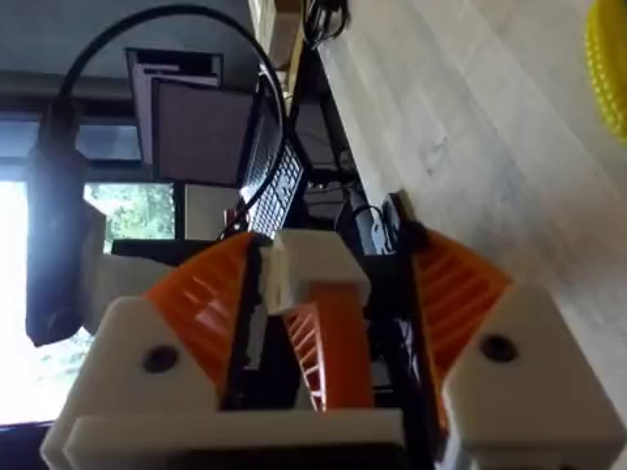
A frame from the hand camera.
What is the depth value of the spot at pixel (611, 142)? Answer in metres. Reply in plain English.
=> About 0.264 metres from the camera.
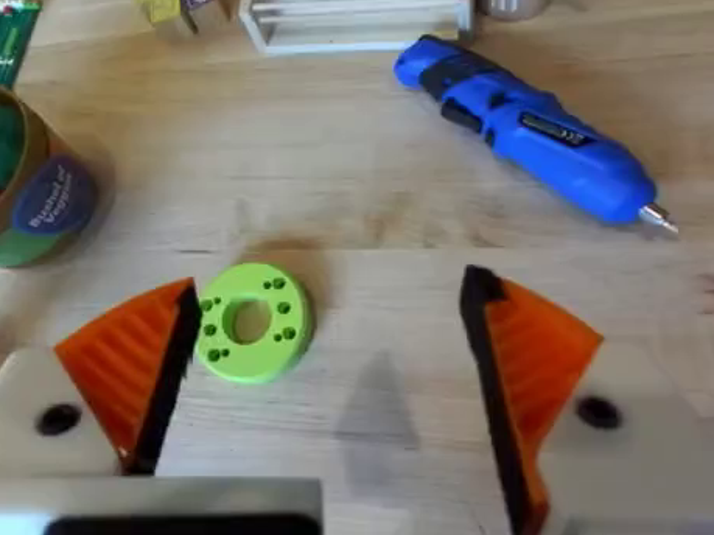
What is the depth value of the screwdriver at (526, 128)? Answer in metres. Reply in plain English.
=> About 0.401 metres from the camera.
